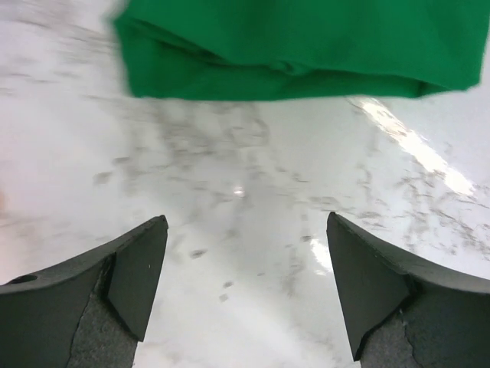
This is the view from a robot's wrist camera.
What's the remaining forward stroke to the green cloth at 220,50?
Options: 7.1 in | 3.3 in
3.3 in

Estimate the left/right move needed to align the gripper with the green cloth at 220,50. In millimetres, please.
Left 15 mm.

